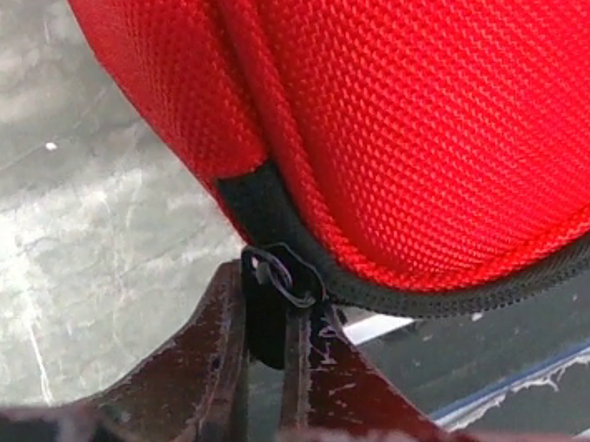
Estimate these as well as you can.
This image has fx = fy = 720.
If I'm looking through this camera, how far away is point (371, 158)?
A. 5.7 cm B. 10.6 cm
B.
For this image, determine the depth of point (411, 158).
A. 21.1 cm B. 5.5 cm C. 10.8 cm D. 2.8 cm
C.
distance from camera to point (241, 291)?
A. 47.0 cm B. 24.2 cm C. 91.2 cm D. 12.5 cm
D.
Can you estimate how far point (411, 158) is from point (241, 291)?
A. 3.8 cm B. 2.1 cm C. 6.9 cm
A.
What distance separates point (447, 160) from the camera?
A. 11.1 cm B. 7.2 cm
A.
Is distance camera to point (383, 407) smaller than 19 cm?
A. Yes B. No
A.
